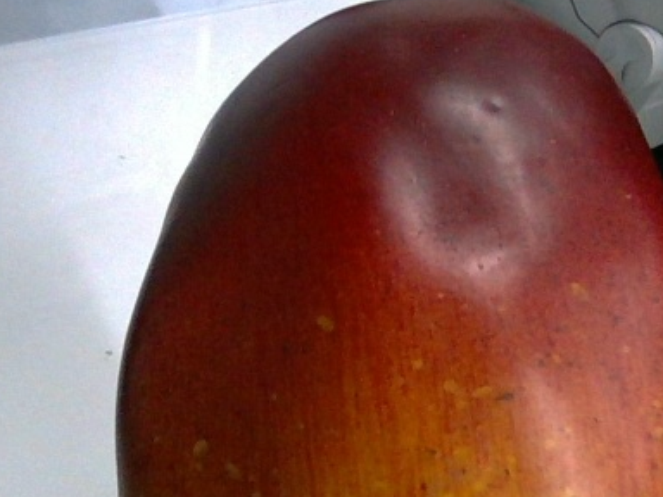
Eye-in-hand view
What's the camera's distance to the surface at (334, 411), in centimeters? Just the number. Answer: 6.0
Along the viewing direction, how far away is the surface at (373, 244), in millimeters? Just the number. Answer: 63
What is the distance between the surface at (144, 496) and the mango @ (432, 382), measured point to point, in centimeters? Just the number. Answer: 2.6
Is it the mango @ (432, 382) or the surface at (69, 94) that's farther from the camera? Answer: surface at (69, 94)
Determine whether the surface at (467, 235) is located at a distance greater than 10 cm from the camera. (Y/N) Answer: N.
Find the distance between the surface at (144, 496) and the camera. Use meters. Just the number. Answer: 0.055
